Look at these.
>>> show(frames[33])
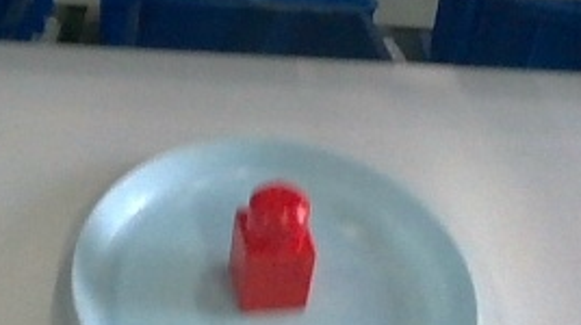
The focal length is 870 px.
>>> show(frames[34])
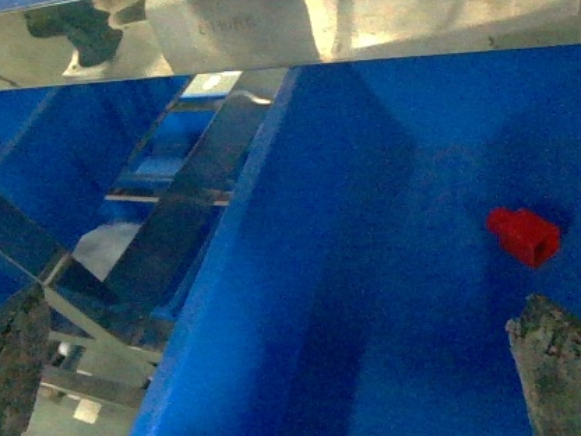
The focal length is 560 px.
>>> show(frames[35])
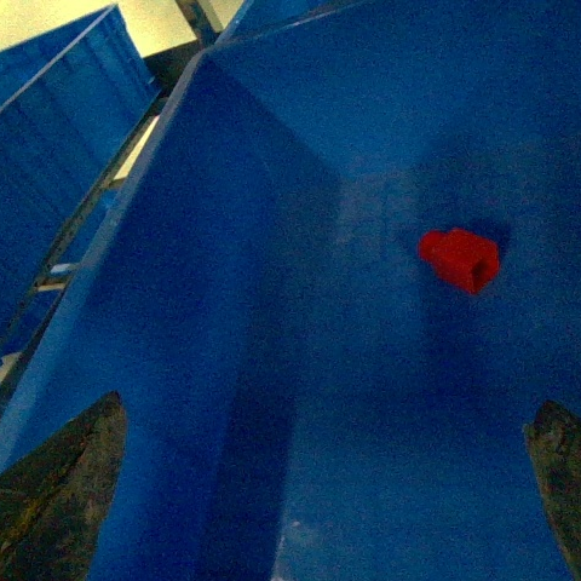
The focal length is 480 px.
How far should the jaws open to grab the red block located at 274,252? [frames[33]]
Roughly 3.6 cm

